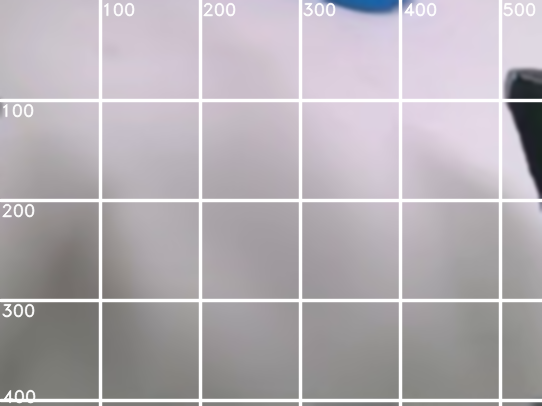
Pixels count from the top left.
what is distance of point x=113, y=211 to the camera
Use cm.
14.6
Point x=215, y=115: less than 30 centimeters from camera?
Yes
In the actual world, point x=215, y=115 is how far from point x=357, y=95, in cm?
3.5
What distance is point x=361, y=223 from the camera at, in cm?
15.7
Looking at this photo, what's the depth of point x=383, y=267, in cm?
15.2
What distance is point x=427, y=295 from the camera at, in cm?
14.9
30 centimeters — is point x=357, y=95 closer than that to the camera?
Yes
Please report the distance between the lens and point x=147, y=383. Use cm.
12.9
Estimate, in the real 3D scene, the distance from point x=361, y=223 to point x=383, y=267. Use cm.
1.0
